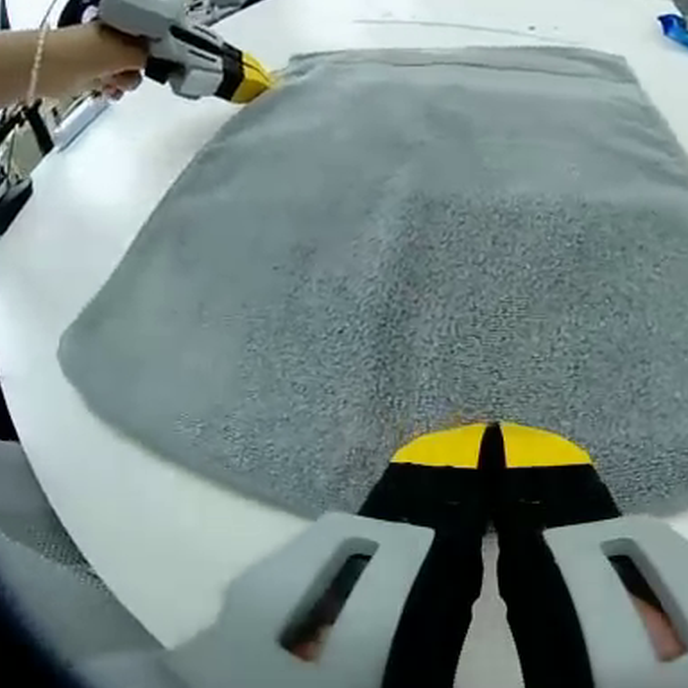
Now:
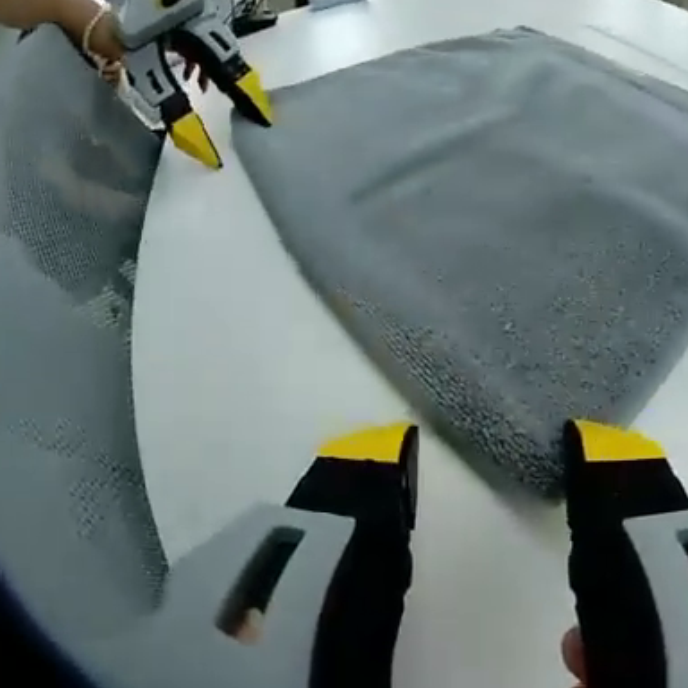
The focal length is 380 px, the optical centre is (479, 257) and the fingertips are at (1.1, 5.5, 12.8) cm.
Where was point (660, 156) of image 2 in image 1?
[569, 129]
